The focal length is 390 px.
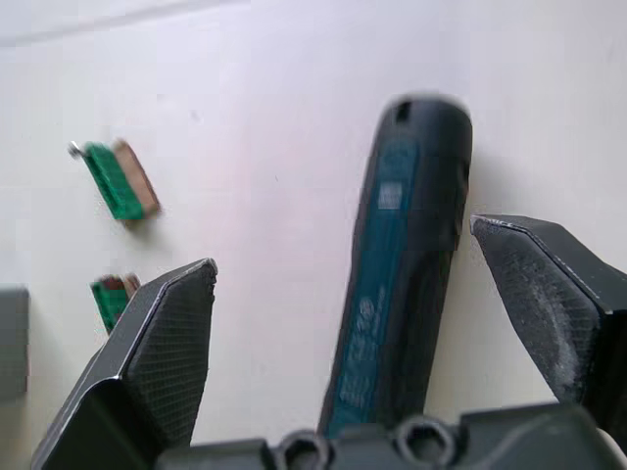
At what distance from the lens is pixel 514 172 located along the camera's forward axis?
13.3 cm

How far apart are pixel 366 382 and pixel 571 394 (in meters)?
0.068

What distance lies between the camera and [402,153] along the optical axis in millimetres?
125

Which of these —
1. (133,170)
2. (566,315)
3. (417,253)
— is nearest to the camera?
(566,315)

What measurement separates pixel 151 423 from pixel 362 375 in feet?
0.246

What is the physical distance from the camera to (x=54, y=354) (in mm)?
193

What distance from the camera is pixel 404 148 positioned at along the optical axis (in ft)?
0.409

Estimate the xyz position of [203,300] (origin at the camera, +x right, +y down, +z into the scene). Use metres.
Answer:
(-0.026, 0.016, 0.091)

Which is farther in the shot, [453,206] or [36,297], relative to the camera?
[36,297]

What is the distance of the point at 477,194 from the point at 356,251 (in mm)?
49

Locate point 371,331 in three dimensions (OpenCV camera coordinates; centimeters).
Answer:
(1.9, 3.2, 12.3)

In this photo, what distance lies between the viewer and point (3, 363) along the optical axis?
0.660 feet

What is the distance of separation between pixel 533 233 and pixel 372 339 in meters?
0.063

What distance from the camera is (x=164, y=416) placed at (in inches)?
2.57

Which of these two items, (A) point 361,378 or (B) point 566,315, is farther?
(A) point 361,378

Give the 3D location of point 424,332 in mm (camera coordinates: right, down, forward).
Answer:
(36, 32, 123)

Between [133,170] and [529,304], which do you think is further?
[133,170]

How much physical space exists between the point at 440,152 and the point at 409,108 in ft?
0.060

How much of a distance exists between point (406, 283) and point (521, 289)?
0.147 ft

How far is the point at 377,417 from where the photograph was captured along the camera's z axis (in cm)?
11.9

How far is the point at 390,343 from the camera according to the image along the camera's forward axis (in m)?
0.121

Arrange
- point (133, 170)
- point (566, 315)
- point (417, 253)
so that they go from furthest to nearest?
point (133, 170), point (417, 253), point (566, 315)

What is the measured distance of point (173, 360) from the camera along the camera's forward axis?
72 mm
